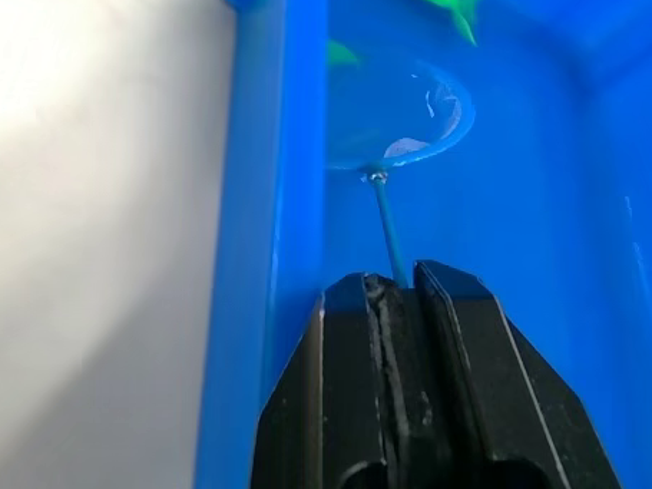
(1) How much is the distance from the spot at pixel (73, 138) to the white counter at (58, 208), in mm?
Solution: 24
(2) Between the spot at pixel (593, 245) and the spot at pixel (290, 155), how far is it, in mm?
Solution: 174
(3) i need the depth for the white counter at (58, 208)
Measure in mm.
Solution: 160
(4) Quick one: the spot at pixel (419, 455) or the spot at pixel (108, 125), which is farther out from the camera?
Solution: spot at pixel (108, 125)
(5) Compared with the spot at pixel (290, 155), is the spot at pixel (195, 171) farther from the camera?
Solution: yep
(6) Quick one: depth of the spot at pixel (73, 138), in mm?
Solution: 170
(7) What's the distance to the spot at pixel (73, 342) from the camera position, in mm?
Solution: 148
